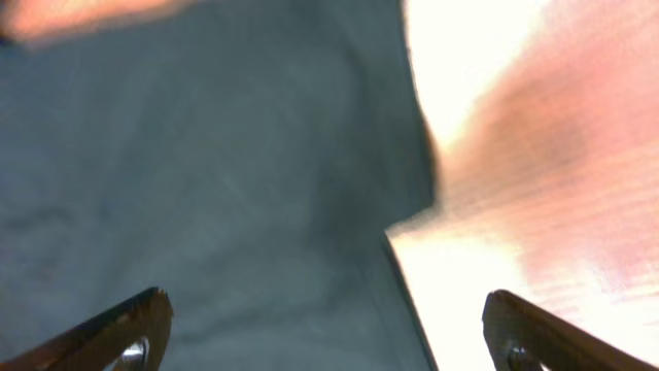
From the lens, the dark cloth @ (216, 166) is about 21.6 centimeters away.
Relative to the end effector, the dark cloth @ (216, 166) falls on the left.
